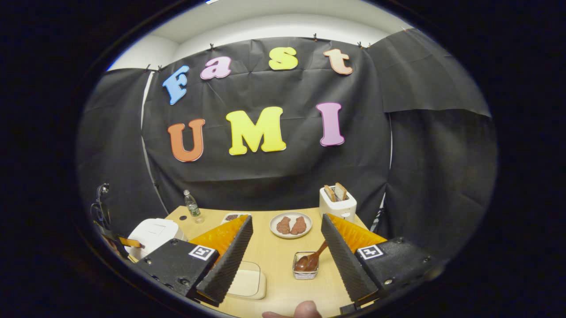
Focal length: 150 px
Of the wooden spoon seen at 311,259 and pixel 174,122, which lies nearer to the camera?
The wooden spoon seen at 311,259 is closer.
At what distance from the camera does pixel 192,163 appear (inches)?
Pixel 192,163 sits about 32.4 inches away.
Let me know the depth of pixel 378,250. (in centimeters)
Its depth is about 5.7 centimeters.
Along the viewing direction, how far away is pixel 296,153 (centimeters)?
86.8 centimeters from the camera.
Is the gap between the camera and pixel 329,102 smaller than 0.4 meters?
No.
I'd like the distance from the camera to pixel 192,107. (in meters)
That's 0.760 meters.
